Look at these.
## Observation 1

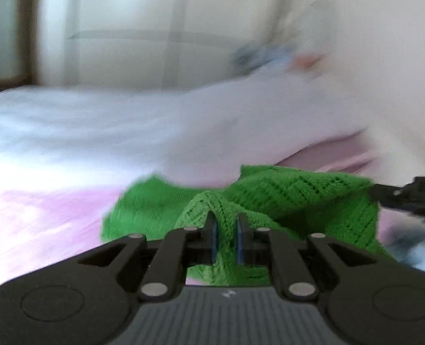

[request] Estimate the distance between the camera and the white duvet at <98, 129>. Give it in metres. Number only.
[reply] 0.849
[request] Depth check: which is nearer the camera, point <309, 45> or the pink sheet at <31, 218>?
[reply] pink sheet at <31, 218>
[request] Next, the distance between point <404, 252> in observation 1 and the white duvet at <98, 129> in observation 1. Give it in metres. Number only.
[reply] 1.149
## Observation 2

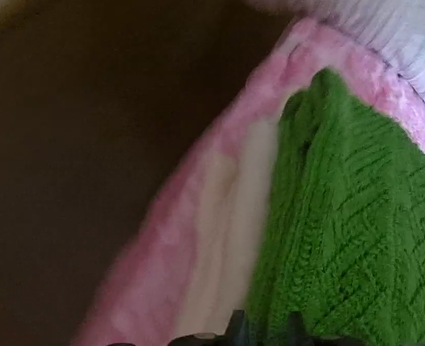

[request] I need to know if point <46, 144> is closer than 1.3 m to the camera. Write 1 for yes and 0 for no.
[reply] 1
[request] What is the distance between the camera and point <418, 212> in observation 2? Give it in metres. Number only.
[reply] 0.235
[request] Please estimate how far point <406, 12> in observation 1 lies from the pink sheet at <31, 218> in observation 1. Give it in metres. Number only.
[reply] 1.815
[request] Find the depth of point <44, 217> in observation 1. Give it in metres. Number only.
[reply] 0.637
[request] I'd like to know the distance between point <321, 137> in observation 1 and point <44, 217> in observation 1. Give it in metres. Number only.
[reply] 0.976
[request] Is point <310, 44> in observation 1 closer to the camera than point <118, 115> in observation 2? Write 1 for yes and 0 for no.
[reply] 0
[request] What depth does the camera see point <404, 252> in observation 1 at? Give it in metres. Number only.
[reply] 0.634
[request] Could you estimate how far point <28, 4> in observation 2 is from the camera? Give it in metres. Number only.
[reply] 1.139
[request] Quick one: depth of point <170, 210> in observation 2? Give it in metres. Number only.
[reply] 0.296
